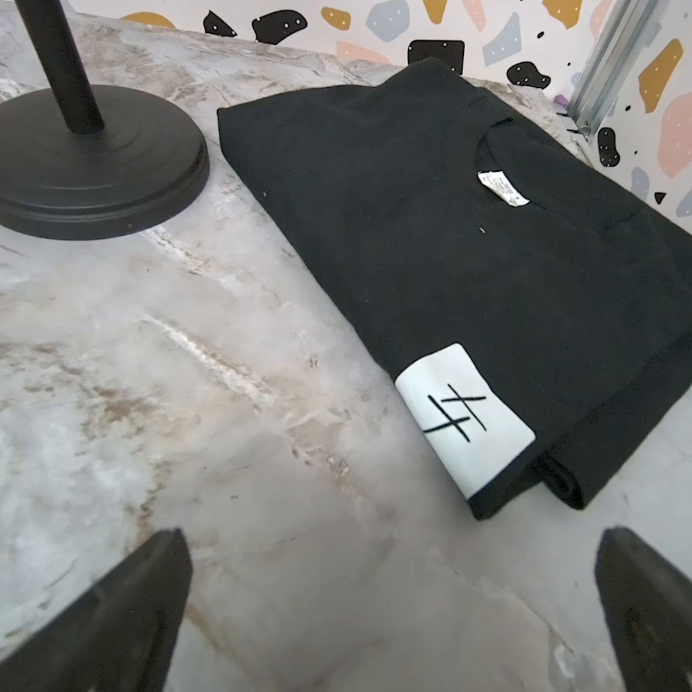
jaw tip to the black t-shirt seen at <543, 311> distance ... 14.6 cm.
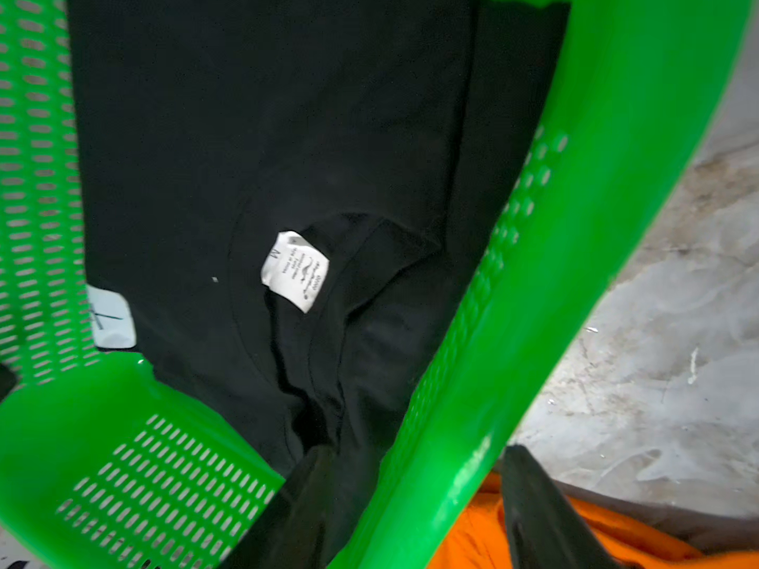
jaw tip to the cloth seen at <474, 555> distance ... 16.7 cm.
